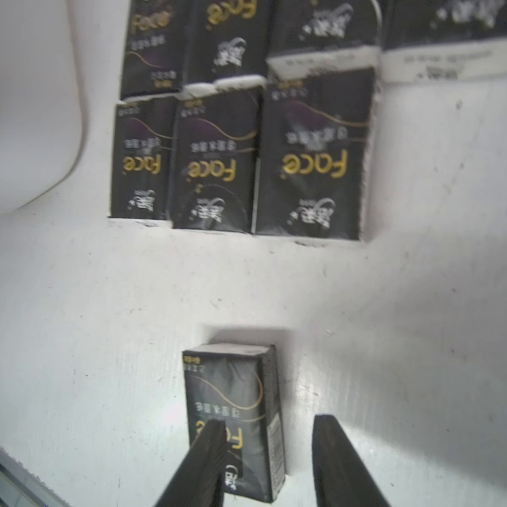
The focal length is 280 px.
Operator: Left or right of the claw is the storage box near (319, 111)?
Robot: The answer is right.
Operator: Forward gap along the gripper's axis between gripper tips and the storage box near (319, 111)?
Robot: 2.3 inches more.
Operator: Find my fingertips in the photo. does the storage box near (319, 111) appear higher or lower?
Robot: In the photo, the storage box near (319, 111) appears higher than the fingertips.
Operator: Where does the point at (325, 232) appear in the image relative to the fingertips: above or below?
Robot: In the image, the point at (325, 232) is above the fingertips.
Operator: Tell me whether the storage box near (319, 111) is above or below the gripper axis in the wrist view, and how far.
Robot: 3.4 inches up in the tool frame.
